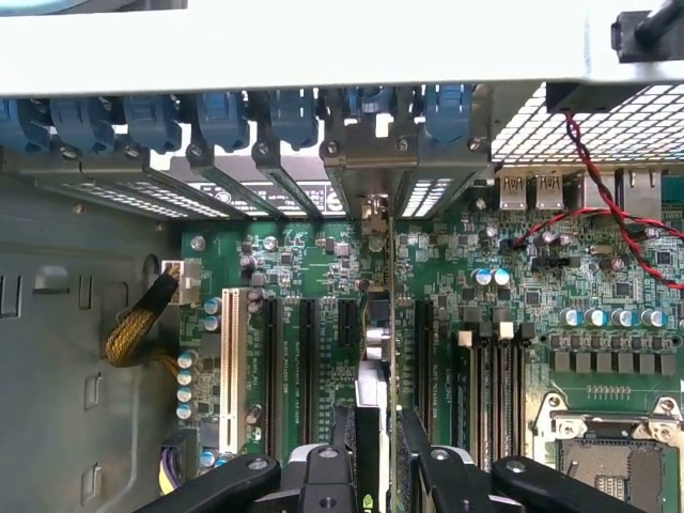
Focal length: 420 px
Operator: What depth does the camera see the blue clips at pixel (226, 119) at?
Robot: ~11.2 cm
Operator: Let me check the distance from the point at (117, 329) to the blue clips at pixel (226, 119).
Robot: ~10.4 cm
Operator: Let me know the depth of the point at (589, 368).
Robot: ~21.2 cm
